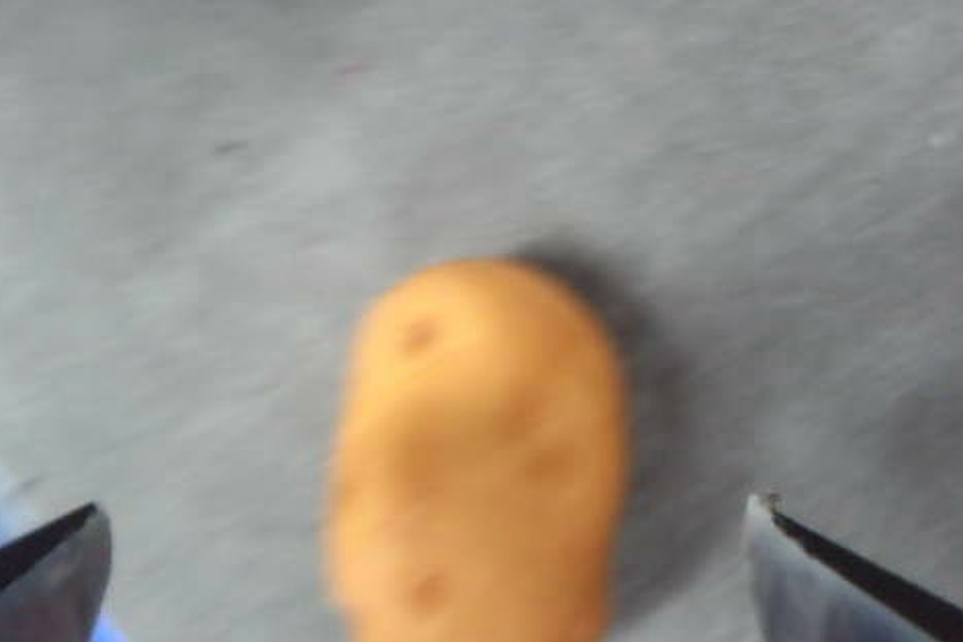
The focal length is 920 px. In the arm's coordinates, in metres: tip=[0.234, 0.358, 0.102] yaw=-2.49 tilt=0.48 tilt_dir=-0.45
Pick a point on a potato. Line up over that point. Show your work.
Potato: pixel (479, 465)
Spot straight below the gripper: (485, 501)
Gap right in the picture ≈ -0.001 m
Gap up in the picture ≈ 0.007 m
Picture right, in the arm's axes = (cos(yaw), sin(yaw)) = (cos(-2.49), sin(-2.49)) = (-0.795, -0.606)
Picture up, in the arm's axes = (-sin(yaw), cos(yaw)) = (0.606, -0.795)
Move = gap right * picture right + gap up * picture up = -0.001 * (-0.795, -0.606) + 0.007 * (0.606, -0.795) = (0.005, -0.005) m
Goal = tip + move = (0.234, 0.358) + (0.005, -0.005) = (0.239, 0.353) m
Distance to move = sqrt(0.005^2 + (-0.005)^2) = 0.007 m
Lined up before moving (within 0.02 m)? 0.007 < 0.02, so yes
